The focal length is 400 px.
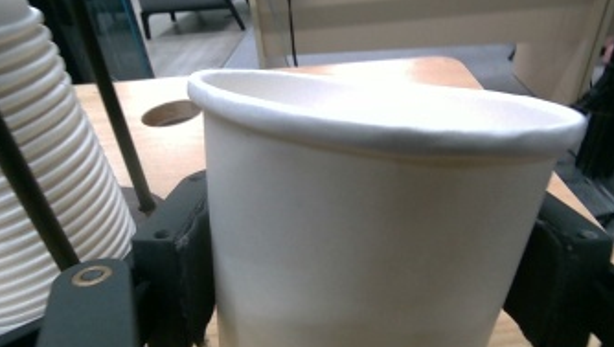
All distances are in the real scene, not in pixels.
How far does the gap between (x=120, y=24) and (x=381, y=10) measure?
1.39 metres

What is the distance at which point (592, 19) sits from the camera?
4.336 ft

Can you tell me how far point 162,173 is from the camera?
9.98 inches

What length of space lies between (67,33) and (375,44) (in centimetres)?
100.9

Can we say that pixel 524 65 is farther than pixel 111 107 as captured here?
Yes

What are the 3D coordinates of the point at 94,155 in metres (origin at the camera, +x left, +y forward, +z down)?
(0.083, 0.158, -0.007)

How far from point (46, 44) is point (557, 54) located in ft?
6.05

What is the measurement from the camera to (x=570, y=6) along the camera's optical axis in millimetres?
1304

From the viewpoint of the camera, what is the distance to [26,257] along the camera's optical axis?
0.446 feet

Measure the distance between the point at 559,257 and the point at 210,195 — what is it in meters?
0.06

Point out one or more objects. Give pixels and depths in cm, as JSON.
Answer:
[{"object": "upright paper cup", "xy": [372, 248], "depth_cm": 5.4}]

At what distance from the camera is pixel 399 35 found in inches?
55.04

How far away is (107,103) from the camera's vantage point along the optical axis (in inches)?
6.98

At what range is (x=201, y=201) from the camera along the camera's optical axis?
3.22 inches

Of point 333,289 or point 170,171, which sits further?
point 170,171

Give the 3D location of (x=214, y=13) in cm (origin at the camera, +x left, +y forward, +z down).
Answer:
(86.2, 373.6, -149.2)

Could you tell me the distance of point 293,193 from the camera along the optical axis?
0.177 feet

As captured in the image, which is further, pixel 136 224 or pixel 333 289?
pixel 136 224
